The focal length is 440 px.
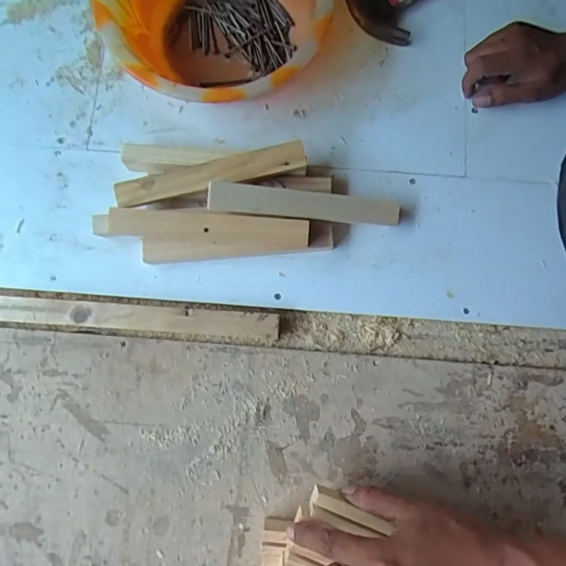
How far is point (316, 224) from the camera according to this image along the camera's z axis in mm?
435

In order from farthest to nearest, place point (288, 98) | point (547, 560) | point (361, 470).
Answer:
point (288, 98)
point (361, 470)
point (547, 560)

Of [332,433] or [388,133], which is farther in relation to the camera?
[388,133]

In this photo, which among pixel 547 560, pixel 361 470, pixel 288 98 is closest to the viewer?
pixel 547 560

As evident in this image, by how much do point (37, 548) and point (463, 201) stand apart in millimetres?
539

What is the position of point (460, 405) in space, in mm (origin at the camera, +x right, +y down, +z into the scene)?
(177, 121, 439)

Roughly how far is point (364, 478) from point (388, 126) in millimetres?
370

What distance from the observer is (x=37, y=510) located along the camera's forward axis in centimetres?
42.5

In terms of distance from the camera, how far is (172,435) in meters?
0.435

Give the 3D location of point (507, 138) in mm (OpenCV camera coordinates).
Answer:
(252, -163, 478)

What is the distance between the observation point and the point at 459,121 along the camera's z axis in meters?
0.481

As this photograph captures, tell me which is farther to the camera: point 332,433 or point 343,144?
point 343,144

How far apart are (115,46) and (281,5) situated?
195mm

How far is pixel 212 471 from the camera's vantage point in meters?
0.431

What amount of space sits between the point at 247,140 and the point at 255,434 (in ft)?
1.020

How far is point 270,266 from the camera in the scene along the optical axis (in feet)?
1.518

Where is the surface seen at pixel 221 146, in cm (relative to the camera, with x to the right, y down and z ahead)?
(-6.9, -15.3, 48.1)

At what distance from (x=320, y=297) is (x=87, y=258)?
0.813 feet

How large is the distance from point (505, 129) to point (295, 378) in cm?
36.2

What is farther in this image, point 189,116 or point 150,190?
point 189,116

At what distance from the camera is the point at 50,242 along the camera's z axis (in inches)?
18.36

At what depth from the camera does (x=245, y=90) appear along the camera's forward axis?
0.413m

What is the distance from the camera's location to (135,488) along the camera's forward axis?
429mm
